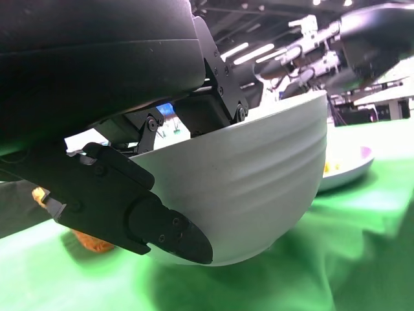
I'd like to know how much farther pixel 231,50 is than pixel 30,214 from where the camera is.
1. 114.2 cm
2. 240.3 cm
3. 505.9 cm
3. 505.9 cm

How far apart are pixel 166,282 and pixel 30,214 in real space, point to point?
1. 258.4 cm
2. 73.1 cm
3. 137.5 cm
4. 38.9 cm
2. 73.1 cm

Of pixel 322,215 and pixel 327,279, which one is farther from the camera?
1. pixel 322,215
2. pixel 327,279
1. pixel 322,215

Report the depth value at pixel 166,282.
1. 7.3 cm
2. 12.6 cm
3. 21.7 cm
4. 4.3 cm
3. 21.7 cm

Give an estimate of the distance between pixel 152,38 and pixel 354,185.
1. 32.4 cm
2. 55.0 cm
1. 32.4 cm

